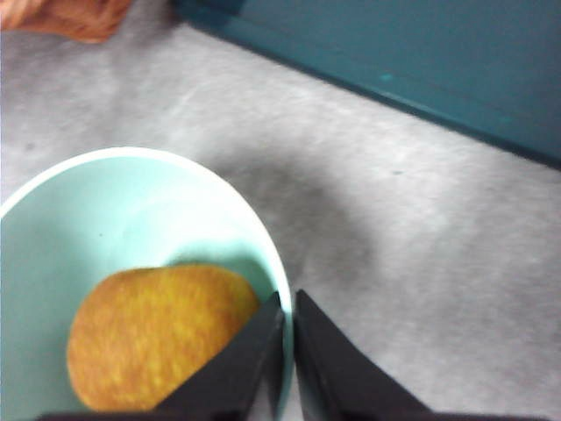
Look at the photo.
The distance from the yellow-brown fruit at [159, 337] to the bowl at [132, 211] is 2.4in.
Measured from the camera, the yellow-brown fruit at [159, 337] is 4.7in away.
The spot at [545, 270] and the spot at [410, 179] are 2.2in apart.
The spot at [239, 25] and the spot at [306, 42] sit about 1.4in from each other.
The distance between the lens and the bowl at [132, 211] is 6.3in.
